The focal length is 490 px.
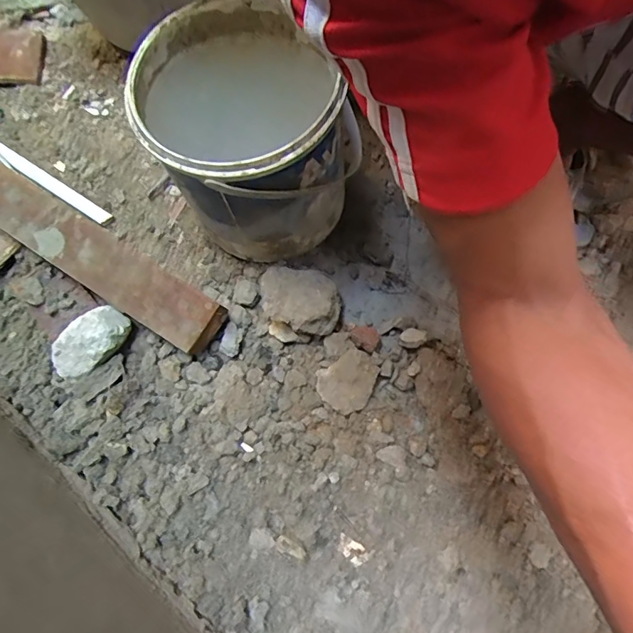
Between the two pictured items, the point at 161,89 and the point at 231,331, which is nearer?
the point at 161,89

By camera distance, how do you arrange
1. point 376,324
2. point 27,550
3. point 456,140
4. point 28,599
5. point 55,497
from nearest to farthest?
1. point 456,140
2. point 28,599
3. point 27,550
4. point 55,497
5. point 376,324

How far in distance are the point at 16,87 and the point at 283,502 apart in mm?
571

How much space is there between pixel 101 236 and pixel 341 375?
285mm

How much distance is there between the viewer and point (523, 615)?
45.2 cm

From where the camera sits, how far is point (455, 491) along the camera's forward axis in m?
0.479

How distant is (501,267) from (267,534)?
35.4cm

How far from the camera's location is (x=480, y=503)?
0.479m

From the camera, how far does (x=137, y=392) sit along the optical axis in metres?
0.495

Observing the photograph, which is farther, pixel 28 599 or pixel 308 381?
pixel 308 381

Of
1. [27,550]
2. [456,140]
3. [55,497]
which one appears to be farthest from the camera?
[55,497]

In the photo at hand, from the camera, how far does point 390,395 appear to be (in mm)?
510

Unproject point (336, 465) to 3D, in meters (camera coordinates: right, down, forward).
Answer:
(0.019, 0.145, 0.476)

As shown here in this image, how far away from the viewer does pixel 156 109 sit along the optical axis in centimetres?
43.6

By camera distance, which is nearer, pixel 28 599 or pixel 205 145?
pixel 28 599

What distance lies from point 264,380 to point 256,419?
43mm

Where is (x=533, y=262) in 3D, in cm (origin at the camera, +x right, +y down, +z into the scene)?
(11.1, -2.8, 25.0)

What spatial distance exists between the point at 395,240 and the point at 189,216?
240 mm

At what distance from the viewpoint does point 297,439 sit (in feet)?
1.600

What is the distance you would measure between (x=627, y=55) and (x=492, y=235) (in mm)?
258

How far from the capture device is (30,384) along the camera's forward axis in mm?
512

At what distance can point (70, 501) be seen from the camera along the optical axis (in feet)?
1.438

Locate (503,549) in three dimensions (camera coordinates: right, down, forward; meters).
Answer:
(0.179, 0.223, 0.469)
